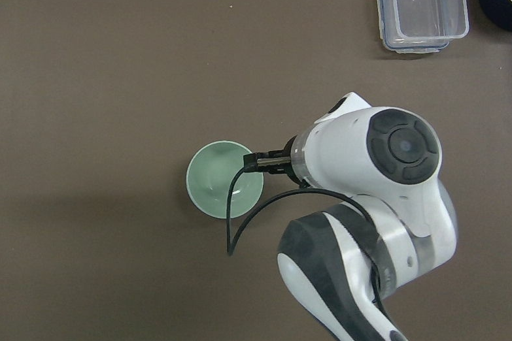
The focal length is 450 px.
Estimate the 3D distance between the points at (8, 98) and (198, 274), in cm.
49.2
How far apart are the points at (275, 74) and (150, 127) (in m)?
0.264
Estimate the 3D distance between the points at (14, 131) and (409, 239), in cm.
71.4
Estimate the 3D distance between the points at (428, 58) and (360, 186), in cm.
56.3
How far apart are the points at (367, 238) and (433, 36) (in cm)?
61.3
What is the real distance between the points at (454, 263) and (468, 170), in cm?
17.6
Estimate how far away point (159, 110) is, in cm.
86.4
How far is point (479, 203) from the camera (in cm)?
84.3
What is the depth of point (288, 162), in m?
0.590
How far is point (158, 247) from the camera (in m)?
0.837
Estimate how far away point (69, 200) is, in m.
0.844
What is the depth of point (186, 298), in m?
0.820
